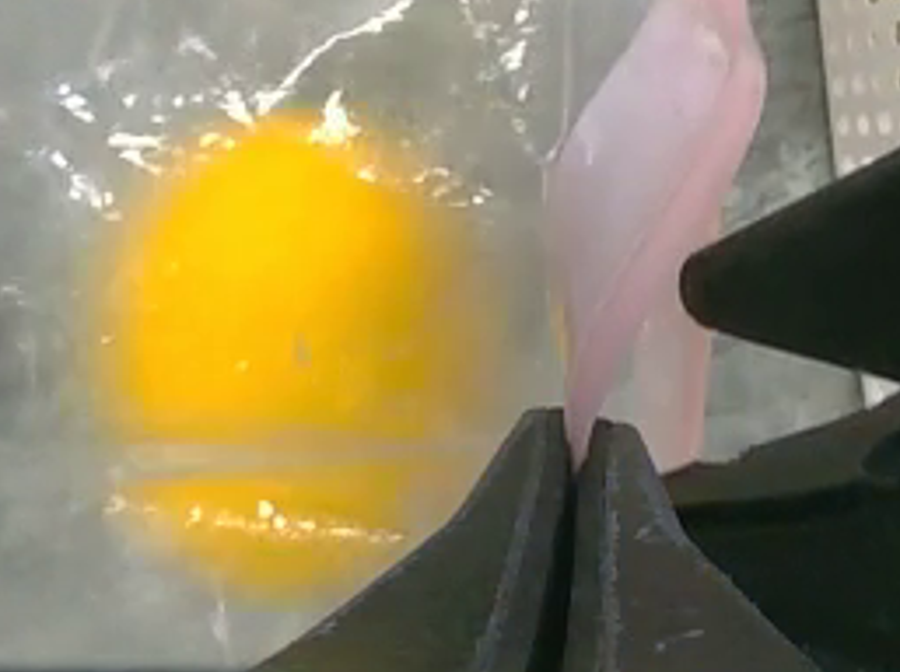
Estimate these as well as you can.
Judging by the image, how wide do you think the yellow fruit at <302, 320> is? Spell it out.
four inches
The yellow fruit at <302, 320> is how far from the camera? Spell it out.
thirteen inches
